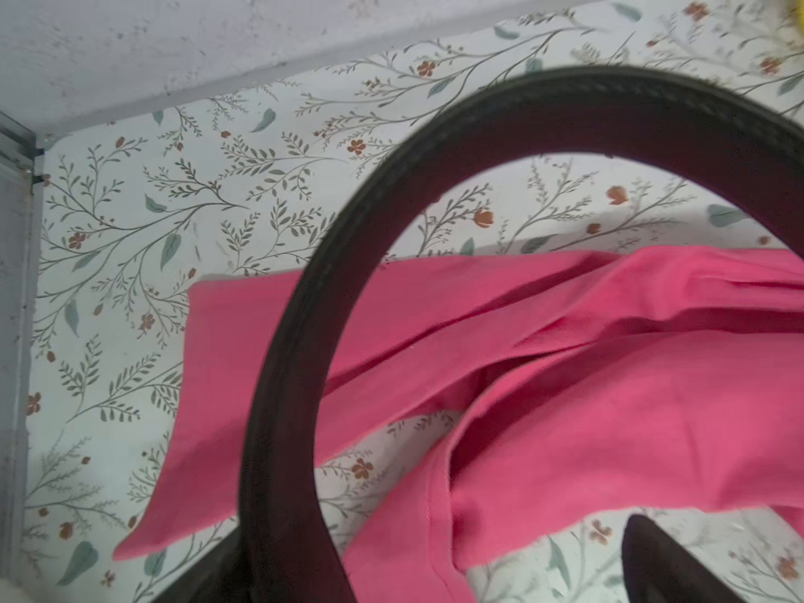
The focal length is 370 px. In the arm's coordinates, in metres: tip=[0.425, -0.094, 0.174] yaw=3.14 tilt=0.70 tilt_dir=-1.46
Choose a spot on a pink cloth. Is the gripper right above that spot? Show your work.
Pink cloth: at (663, 399)
Where the gripper would land: (472, 473)
Offset right in the image ≈ 0.105 m
Offset up in the image ≈ 0.036 m
Image right, in the arm's axes = (cos(yaw), sin(yaw)) = (cos(3.14), sin(3.14)) = (-1.000, 0.002)
Image up, in the arm's axes = (-sin(yaw), cos(yaw)) = (-0.002, -1.000)
Move = offset right * image right + offset up * image up = 0.105 * (-1.000, 0.002) + 0.036 * (-0.002, -1.000) = (-0.105, -0.036) m
Goal = tip + move = (0.425, -0.094) + (-0.105, -0.036) = (0.320, -0.130) m
Length of the move = sqrt((-0.105)^2 + (-0.036)^2) = 0.111 m
Lined up (within 0.02 m)? 0.111 >= 0.02, so no
